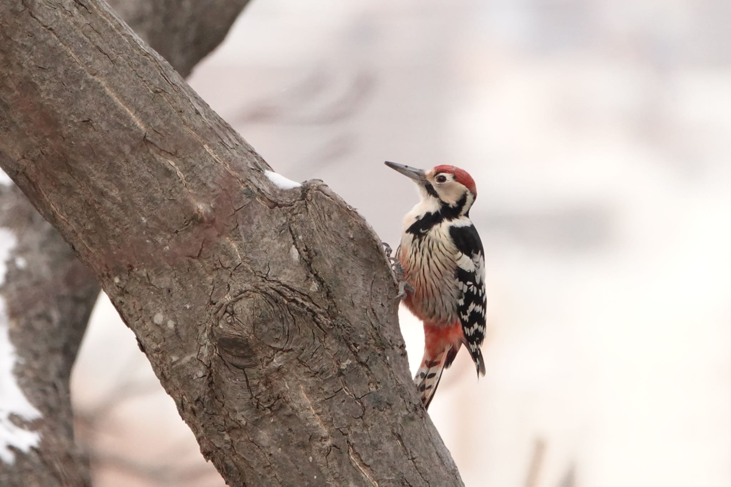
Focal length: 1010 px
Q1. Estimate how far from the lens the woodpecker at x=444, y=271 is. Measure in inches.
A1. The camera is 36.0in from the woodpecker at x=444, y=271.

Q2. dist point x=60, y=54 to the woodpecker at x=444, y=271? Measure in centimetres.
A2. approx 42.7cm

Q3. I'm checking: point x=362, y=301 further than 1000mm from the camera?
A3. no

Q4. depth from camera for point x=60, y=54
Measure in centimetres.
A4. Around 60.0cm.

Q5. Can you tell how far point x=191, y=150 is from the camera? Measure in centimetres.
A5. I'd estimate 61.1cm.

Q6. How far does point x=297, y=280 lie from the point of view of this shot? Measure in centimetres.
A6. 60.1cm or so.

